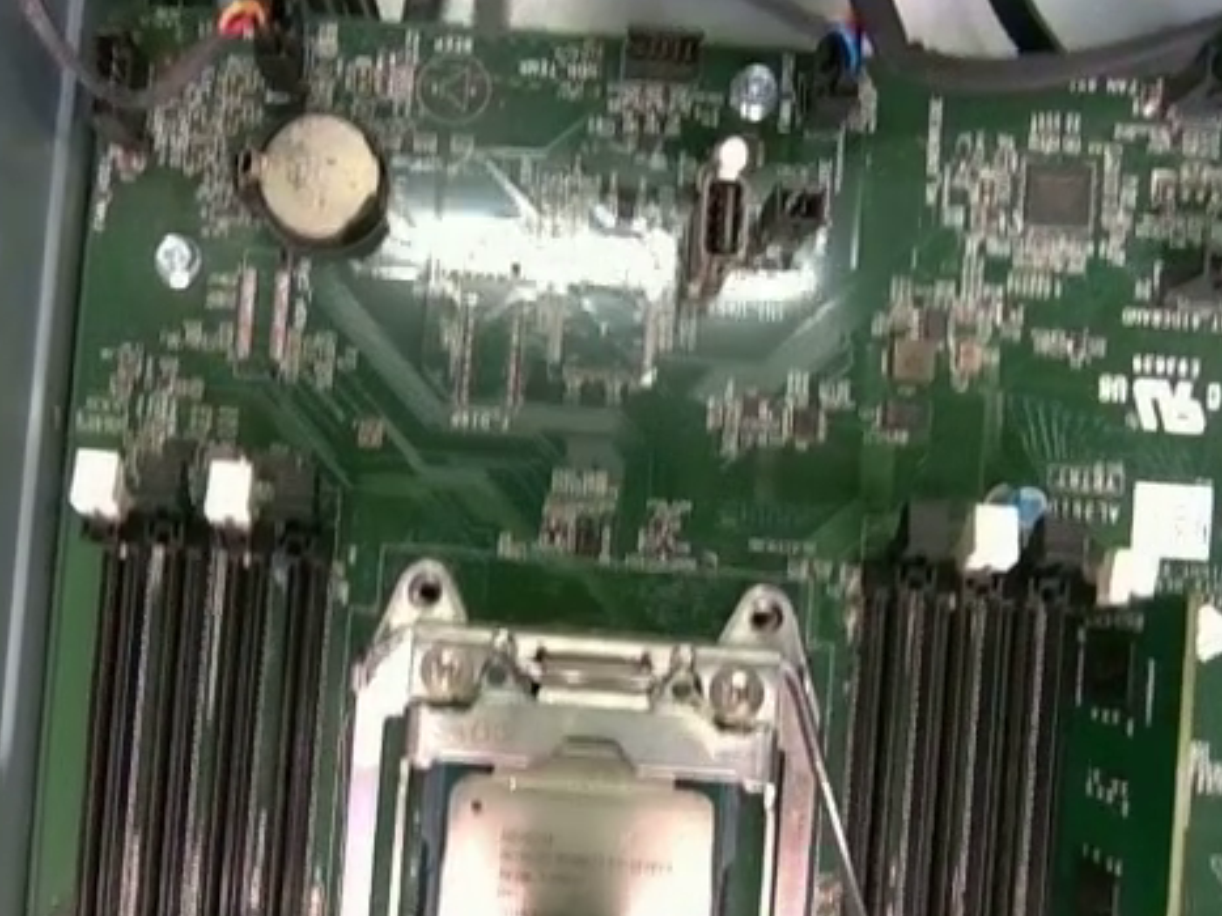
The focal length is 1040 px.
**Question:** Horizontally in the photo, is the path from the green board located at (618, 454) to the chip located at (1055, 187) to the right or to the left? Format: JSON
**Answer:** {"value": "right"}

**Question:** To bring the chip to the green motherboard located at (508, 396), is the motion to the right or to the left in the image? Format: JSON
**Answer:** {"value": "left"}

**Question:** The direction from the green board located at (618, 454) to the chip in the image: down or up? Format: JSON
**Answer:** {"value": "up"}

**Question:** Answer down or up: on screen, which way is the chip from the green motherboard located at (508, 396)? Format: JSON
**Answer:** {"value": "up"}

